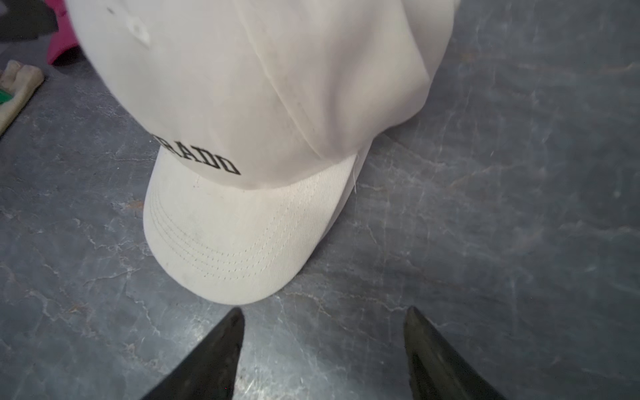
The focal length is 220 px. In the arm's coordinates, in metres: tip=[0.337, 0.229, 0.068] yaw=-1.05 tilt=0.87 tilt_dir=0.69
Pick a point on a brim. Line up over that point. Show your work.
Brim: pixel (232, 240)
Going straight down, the gripper lands at: (339, 312)
Error right in the picture ≈ -0.072 m
Error up in the picture ≈ 0.043 m
Picture right, in the arm's axes = (cos(yaw), sin(yaw)) = (cos(-1.05), sin(-1.05)) = (0.498, -0.867)
Picture up, in the arm's axes = (-sin(yaw), cos(yaw)) = (0.867, 0.498)
Move = error right × picture right + error up × picture up = -0.072 × (0.498, -0.867) + 0.043 × (0.867, 0.498) = (0.001, 0.084) m
Goal = tip + move = (0.337, 0.229) + (0.001, 0.084) = (0.338, 0.313) m
Distance to move = √(0.001² + 0.084²) = 0.084 m
Lined up already (within 0.02 m)? 0.084 ≥ 0.02, so no
